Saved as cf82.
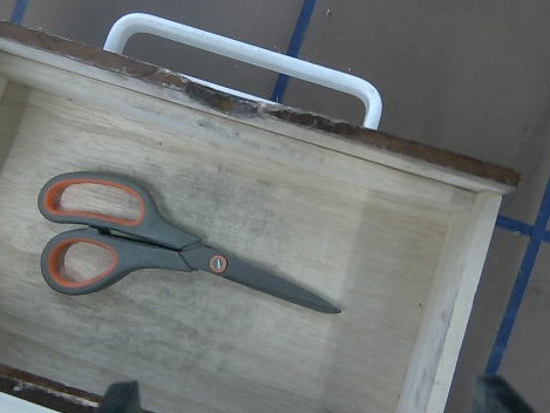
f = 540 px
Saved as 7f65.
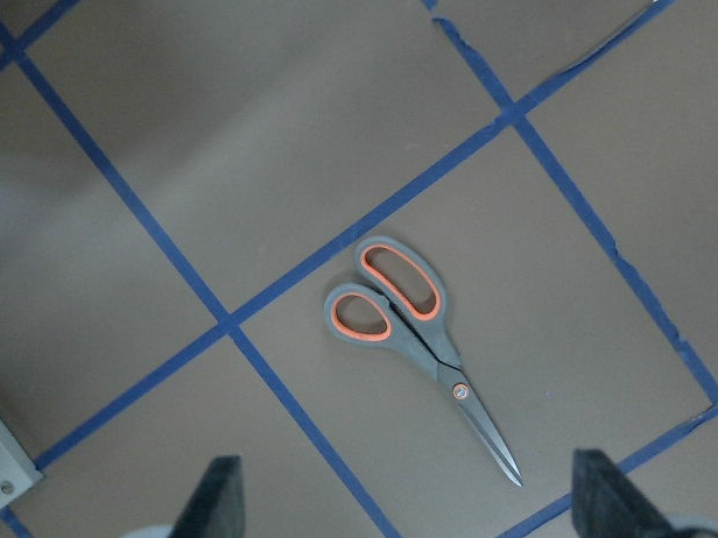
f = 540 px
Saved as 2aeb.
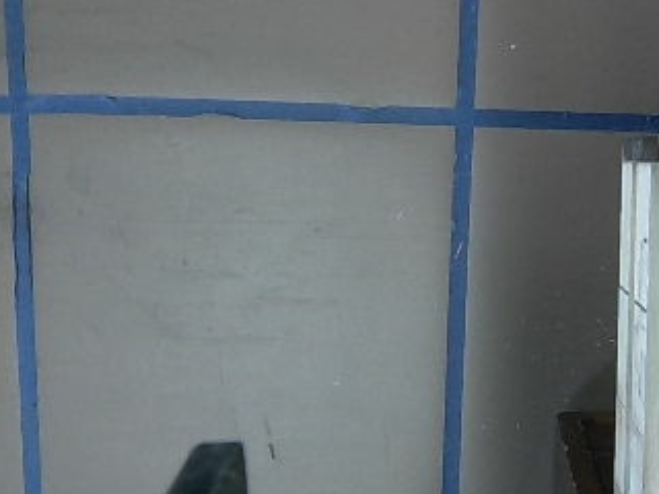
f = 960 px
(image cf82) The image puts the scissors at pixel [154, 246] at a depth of 33.4 centimetres.
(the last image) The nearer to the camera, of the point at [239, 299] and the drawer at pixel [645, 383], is the drawer at pixel [645, 383].
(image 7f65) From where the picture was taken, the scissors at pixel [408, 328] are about 36.2 centimetres away.
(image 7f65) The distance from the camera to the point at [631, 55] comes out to 33.5 centimetres.
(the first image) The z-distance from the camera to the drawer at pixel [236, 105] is 30.4 centimetres.
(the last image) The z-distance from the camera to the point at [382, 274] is 53.2 centimetres.
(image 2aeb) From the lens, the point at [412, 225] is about 52.4 centimetres away.
